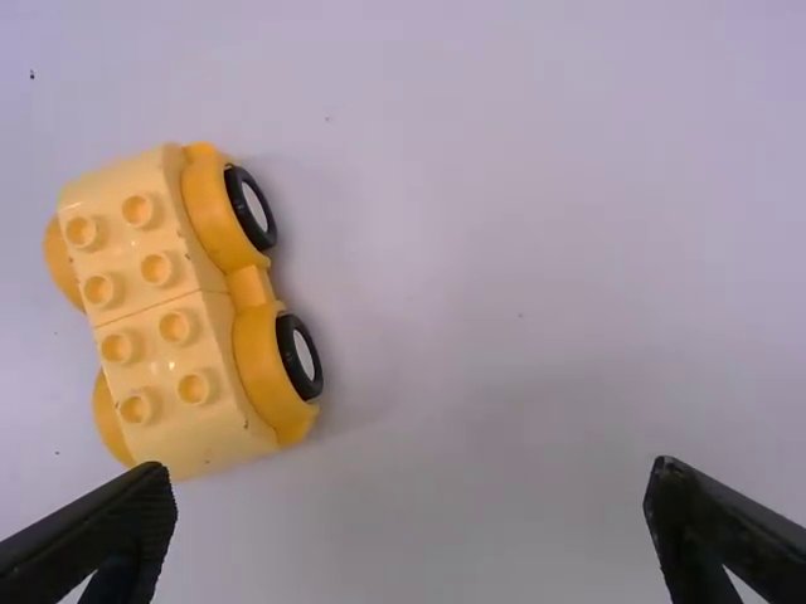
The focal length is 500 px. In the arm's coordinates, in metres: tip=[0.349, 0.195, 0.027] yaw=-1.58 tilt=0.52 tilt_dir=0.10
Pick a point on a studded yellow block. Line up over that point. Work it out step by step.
Studded yellow block: pixel (149, 251)
Going straight down, the gripper lands at: (420, 429)
Error right in the picture: about -0.068 m
Error up in the picture: about 0.052 m
Picture right, in the arm's axes = (cos(yaw), sin(yaw)) = (cos(-1.58), sin(-1.58)) = (-0.009, -1.000)
Picture up, in the arm's axes = (-sin(yaw), cos(yaw)) = (1.000, -0.009)
Move = error right * picture right + error up * picture up = -0.068 * (-0.009, -1.000) + 0.052 * (1.000, -0.009) = (0.053, 0.068) m
Goal = tip + move = (0.349, 0.195) + (0.053, 0.068) = (0.402, 0.263) m
Length of the move = sqrt(0.053^2 + 0.068^2) = 0.086 m
Lined up already (within 0.02 m)? 0.086 >= 0.02, so no
